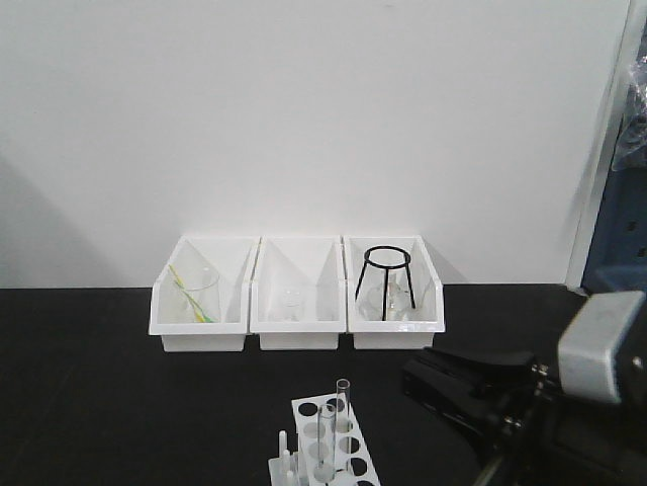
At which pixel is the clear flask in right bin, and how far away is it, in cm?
(371, 304), 94.1 cm
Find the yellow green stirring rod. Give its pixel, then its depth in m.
(200, 313), 0.903 m
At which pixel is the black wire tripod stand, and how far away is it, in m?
(368, 261), 0.980 m
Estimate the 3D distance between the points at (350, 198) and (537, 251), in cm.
39.8
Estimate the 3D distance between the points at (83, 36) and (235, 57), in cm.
24.9
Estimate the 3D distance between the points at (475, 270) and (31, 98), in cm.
88.5
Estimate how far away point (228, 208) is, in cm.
95.3
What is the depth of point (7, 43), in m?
0.82
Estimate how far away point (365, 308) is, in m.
0.94
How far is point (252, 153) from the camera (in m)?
0.91
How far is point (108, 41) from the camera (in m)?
0.83
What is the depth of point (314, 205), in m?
0.96
